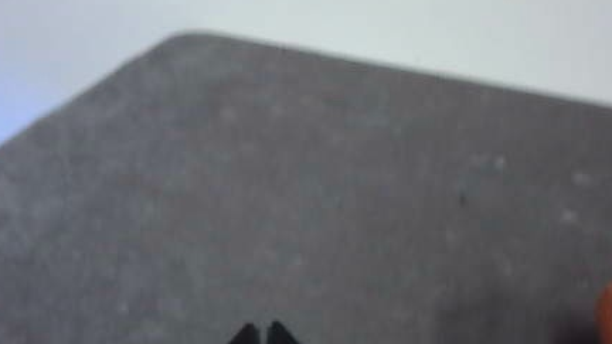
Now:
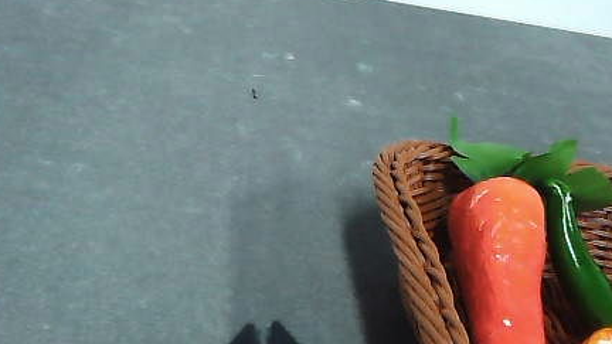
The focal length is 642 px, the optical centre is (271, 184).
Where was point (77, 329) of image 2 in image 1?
out of view
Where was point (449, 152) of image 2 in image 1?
out of view
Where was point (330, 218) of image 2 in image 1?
[541, 341]
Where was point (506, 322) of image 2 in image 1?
out of view
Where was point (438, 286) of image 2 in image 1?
out of view
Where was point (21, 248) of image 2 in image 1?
hidden
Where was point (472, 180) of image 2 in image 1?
out of view
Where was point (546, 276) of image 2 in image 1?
out of view
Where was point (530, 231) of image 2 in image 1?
out of view
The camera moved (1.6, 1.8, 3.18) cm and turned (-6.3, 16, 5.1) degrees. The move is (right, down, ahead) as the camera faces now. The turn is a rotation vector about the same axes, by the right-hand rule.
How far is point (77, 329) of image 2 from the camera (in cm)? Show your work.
In image 1: out of view, so can't triangulate
Depth by eye ≈ 27.1 cm
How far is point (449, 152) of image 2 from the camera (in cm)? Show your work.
In image 1: out of view, so can't triangulate
Depth by eye ≈ 31.5 cm
